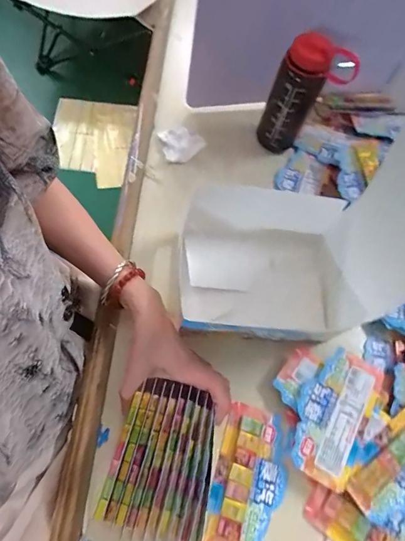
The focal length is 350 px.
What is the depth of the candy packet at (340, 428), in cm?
40.1
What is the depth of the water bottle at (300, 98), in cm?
52.0
